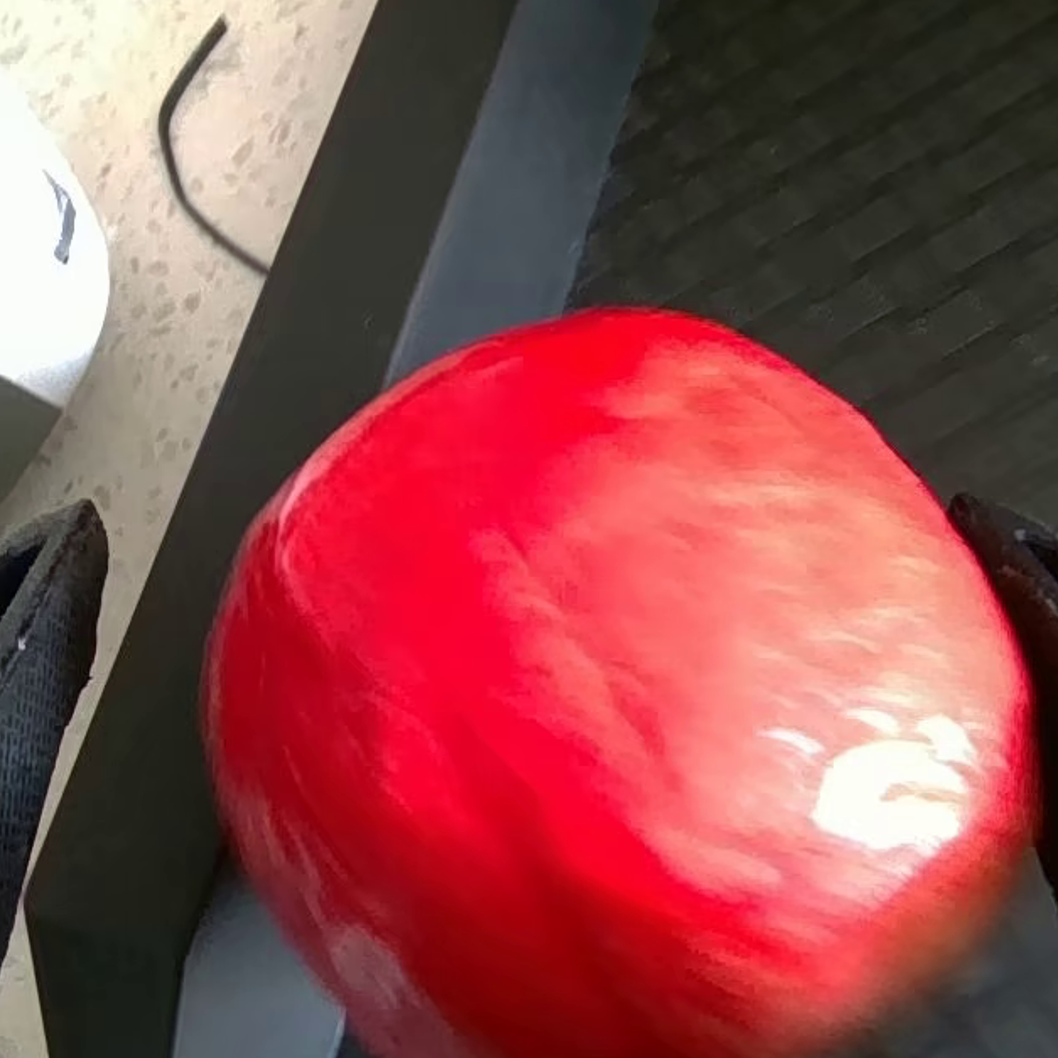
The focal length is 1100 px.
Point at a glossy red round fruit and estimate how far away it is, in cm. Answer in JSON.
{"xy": [616, 717], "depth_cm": 8.3}
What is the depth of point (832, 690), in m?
0.085
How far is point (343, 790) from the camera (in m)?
0.091
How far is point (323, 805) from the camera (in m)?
0.093
